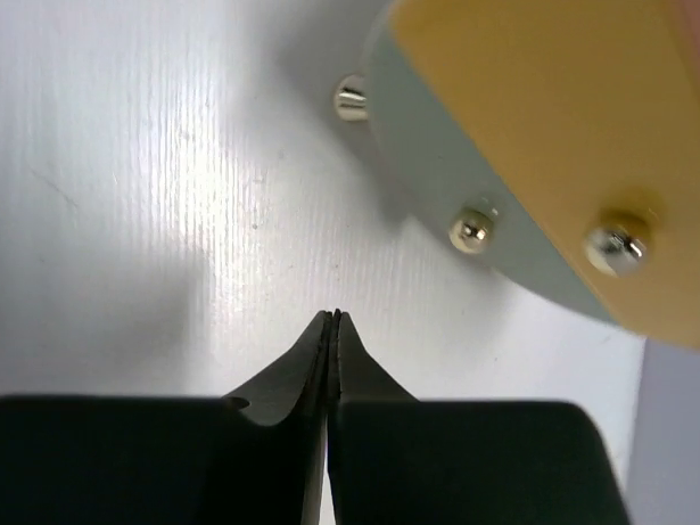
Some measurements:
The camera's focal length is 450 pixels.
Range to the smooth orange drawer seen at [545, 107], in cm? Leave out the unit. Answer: 13.5
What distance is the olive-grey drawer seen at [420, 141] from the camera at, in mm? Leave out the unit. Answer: 203
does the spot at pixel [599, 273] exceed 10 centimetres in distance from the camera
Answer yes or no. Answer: Yes
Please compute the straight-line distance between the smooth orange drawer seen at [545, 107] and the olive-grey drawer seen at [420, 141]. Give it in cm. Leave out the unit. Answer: 7.3
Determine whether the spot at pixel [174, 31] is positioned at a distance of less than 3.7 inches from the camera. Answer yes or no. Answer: No
